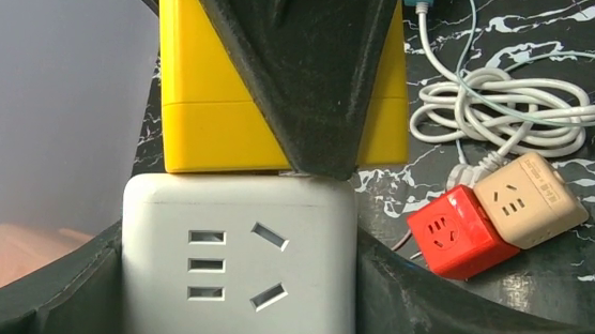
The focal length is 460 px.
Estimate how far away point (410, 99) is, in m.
0.52
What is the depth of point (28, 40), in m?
0.73
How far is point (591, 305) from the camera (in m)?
0.36
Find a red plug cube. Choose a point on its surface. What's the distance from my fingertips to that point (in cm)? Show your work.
Where the fingertips would meet: pixel (238, 225), depth ≈ 14.9 cm
Red plug cube: pixel (463, 246), depth ≈ 37.6 cm
Ahead = object depth - fingertip depth = 37.6 - 14.9 = 22.7 cm
Right of the fingertips ≈ 18.0 cm
Down from the fingertips ≈ 4.5 cm
Total distance = √(ahead² + right² + down²) = √(22.7² + 18.0² + 4.5²) = 29.3 cm
